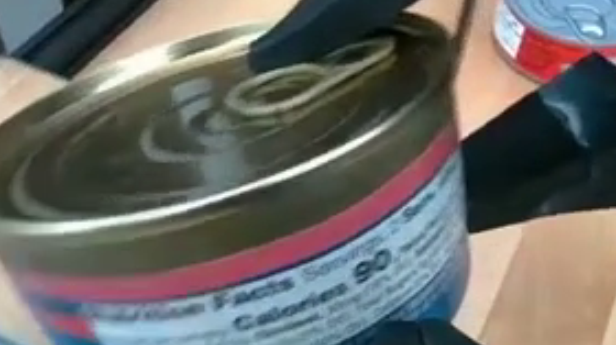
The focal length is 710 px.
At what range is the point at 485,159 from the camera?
6.23 inches

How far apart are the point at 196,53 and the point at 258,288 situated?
0.069 metres

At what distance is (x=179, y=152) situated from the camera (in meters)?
0.115

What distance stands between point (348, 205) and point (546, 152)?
0.249 feet

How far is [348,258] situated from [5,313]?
180mm

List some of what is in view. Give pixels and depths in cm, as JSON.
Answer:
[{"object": "red-labelled tin", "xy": [579, 7], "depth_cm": 37.5}]

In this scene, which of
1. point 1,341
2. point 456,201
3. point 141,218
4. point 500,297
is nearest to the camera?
point 141,218

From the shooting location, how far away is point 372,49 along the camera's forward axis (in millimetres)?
132

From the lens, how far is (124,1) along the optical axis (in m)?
0.392

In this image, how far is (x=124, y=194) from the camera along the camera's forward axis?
0.104 meters

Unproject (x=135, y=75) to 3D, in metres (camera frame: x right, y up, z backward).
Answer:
(-0.034, 0.019, -0.146)

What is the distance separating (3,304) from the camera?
0.240 meters

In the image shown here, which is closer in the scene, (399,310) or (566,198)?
(399,310)

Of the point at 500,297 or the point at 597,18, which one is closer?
the point at 500,297

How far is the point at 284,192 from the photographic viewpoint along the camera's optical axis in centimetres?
8.8

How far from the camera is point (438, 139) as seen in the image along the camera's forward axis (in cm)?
10.2

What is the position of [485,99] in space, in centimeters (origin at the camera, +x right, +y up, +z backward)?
(9.2, 3.7, -37.0)

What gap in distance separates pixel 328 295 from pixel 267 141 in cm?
2.7
